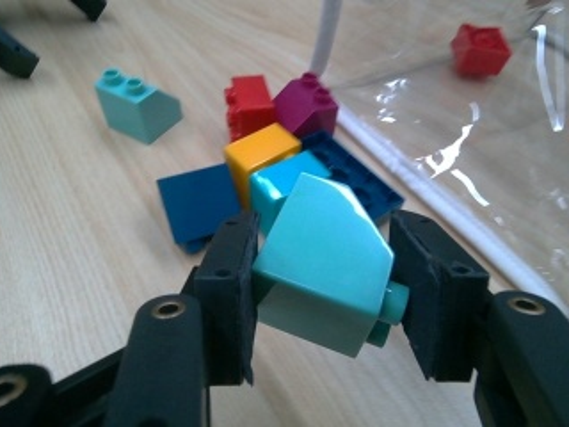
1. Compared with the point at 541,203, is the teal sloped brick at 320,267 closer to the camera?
yes
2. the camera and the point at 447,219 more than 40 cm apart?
no
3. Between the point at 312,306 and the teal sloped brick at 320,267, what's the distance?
0.8 cm
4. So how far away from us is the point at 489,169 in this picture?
22.6 cm
